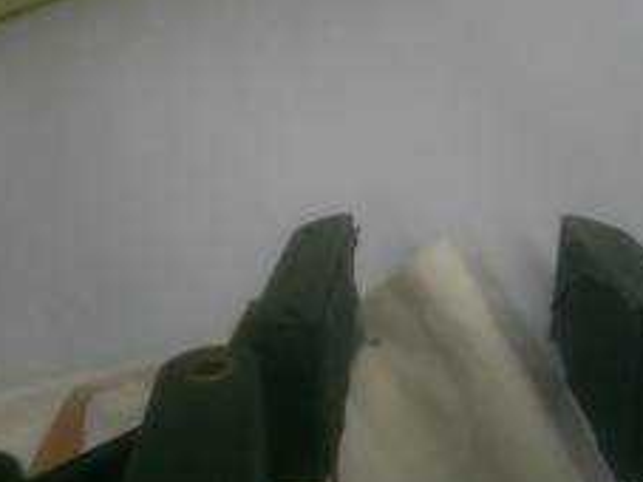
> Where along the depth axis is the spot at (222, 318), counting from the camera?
about 4.6 inches
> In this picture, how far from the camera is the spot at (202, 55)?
about 5.6 inches
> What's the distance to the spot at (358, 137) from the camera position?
about 5.0 inches
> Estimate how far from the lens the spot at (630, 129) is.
about 4.6 inches
